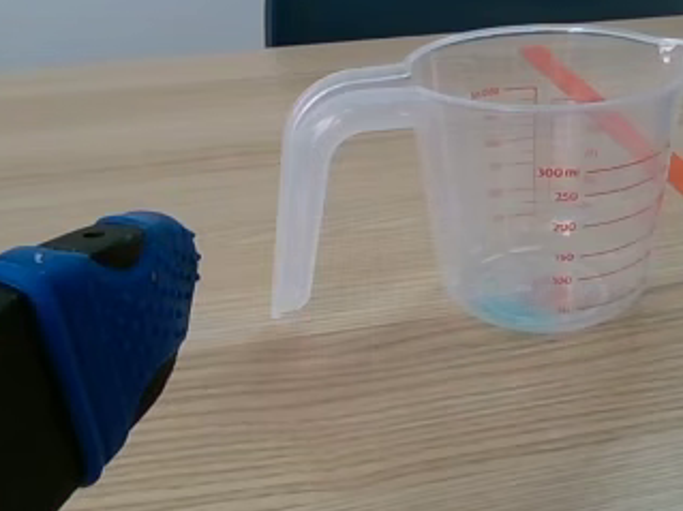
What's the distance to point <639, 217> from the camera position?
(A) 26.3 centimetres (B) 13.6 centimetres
(A) 26.3 centimetres
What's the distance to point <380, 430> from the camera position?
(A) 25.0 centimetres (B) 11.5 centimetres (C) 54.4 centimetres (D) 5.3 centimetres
(A) 25.0 centimetres
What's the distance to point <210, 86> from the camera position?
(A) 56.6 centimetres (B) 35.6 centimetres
(A) 56.6 centimetres
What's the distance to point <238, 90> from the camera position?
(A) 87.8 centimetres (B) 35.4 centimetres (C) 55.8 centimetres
(C) 55.8 centimetres
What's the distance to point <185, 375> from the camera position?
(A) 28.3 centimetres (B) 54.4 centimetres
(A) 28.3 centimetres
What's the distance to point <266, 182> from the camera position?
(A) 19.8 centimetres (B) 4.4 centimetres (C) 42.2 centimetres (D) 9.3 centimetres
(C) 42.2 centimetres
